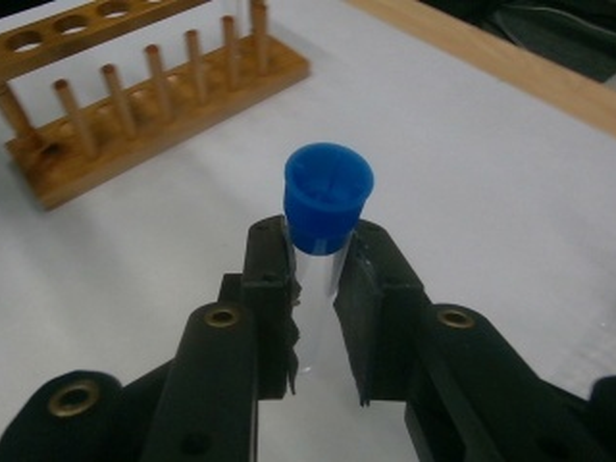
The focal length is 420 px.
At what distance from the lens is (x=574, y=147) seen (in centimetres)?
33.5

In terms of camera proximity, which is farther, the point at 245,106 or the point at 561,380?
the point at 245,106

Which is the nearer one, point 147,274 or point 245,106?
point 147,274

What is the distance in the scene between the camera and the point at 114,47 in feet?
1.248

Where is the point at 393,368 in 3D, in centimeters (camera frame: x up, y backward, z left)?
(-2.6, -8.2, -1.6)

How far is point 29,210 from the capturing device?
0.267m

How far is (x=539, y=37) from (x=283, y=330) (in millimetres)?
1889

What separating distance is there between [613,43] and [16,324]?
199.5 centimetres

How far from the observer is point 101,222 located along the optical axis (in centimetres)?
26.6

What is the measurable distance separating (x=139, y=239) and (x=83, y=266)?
0.037 meters

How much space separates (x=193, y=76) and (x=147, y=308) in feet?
0.559

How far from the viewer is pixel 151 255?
0.255 m

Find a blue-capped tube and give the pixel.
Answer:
(324, 205)

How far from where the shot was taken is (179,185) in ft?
0.948

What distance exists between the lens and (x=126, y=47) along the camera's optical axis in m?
0.382

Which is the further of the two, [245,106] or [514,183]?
[245,106]

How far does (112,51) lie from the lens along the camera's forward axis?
0.376 meters

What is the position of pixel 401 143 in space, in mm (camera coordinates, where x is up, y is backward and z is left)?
(67, -327, -71)
